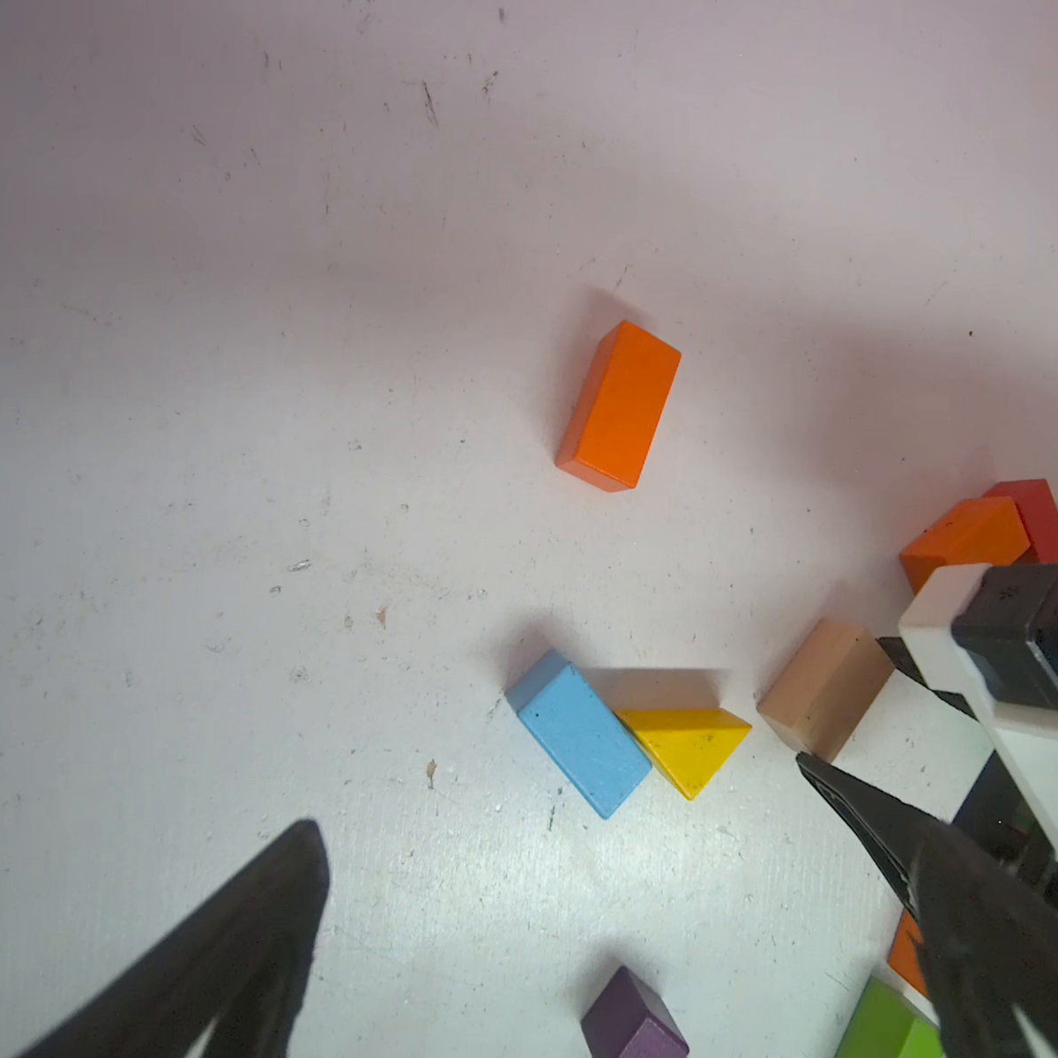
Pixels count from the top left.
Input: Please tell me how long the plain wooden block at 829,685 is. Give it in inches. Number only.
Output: 2.5
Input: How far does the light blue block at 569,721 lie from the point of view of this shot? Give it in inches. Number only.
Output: 9.1
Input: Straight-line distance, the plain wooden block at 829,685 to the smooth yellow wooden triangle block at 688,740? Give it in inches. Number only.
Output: 3.0
